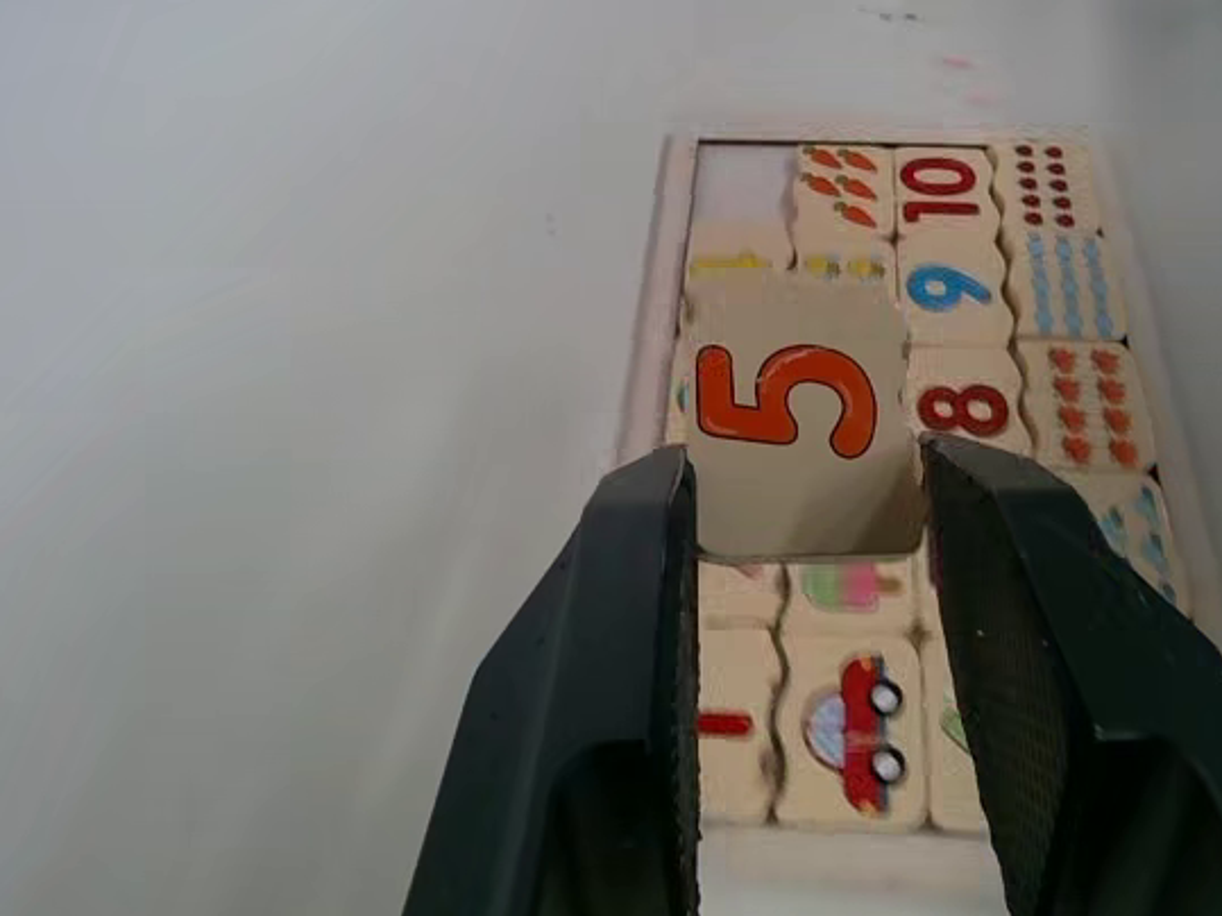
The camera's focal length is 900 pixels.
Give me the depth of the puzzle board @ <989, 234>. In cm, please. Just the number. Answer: 23.8
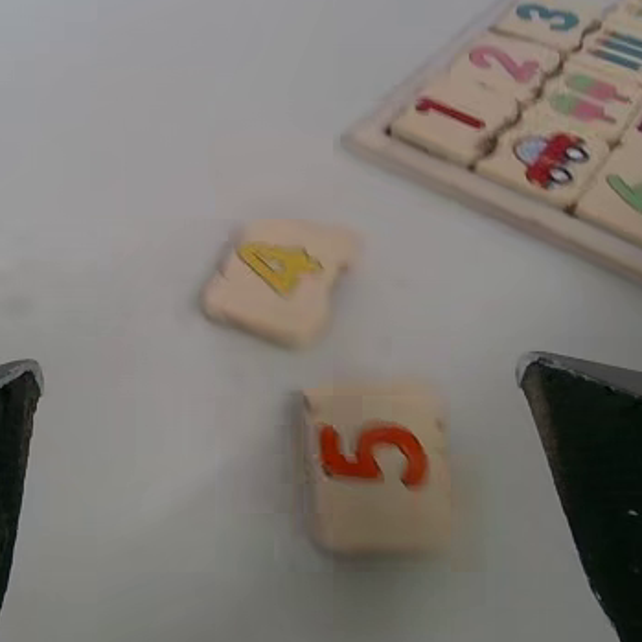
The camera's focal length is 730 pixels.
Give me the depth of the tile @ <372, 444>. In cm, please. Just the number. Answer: 14.2
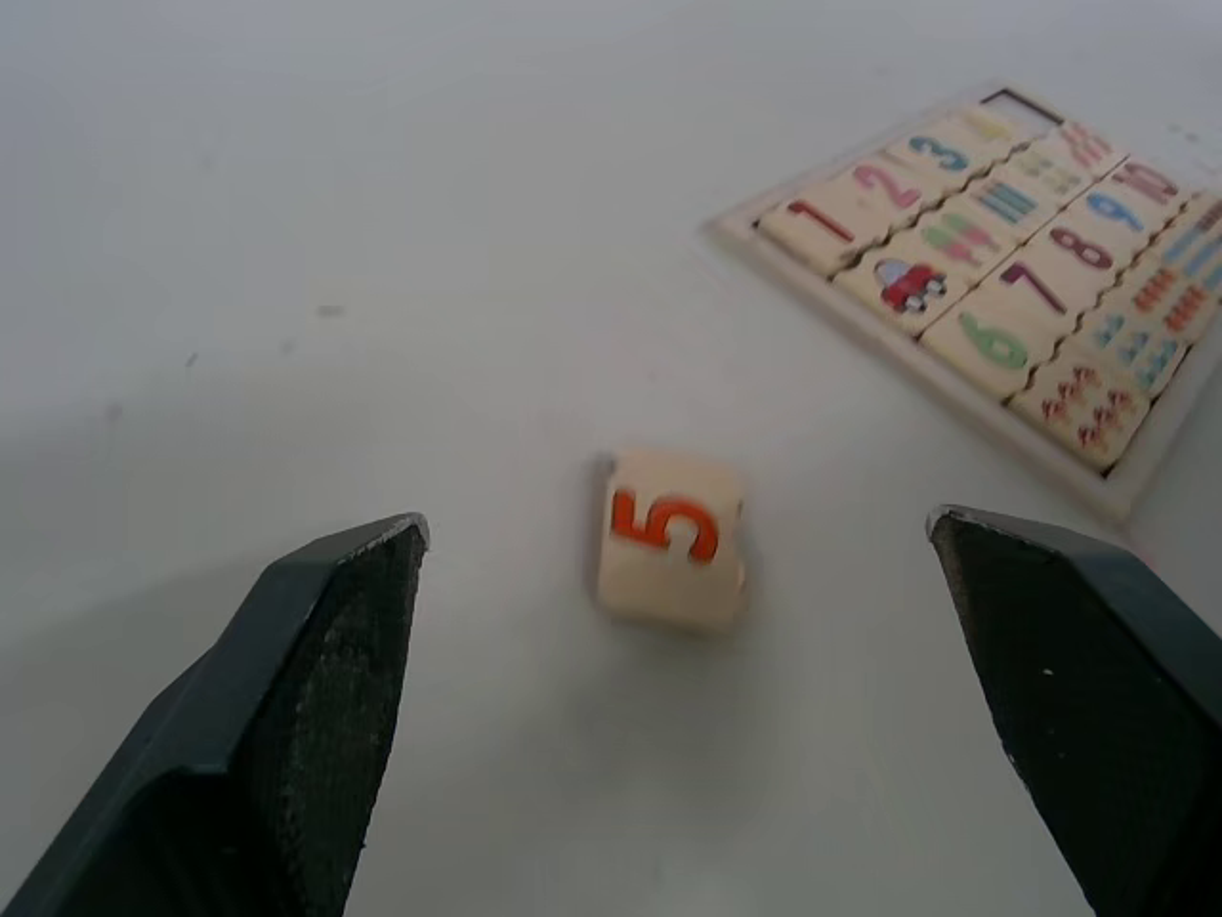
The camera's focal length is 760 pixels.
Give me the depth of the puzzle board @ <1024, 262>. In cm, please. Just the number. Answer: 22.4
